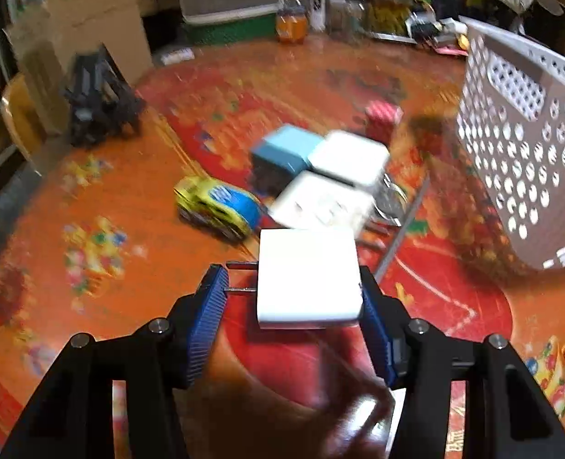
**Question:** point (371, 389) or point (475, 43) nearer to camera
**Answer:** Point (371, 389).

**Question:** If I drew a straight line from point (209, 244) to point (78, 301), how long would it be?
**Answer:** 10.7 centimeters.

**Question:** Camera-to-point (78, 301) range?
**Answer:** 15.5 centimeters.

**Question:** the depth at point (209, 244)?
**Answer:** 18.3 centimeters.

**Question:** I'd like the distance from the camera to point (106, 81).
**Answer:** 24.8 centimeters.

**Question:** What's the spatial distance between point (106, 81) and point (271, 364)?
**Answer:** 33.2 centimeters.

